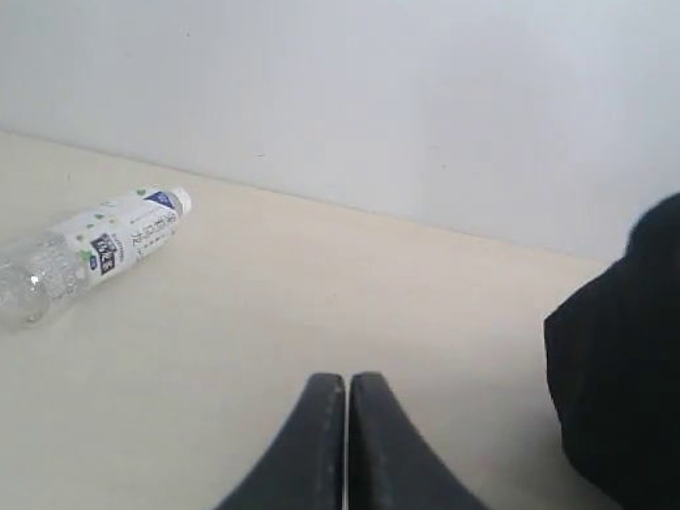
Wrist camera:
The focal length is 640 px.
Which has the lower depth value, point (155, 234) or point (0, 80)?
Point (155, 234)

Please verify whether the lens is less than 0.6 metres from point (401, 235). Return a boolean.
False

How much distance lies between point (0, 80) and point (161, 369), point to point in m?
Around 0.450 metres

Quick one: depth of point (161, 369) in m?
Around 0.521 metres

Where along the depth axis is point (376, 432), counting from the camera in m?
Around 0.093 metres

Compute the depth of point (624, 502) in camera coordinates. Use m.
Around 0.455 metres

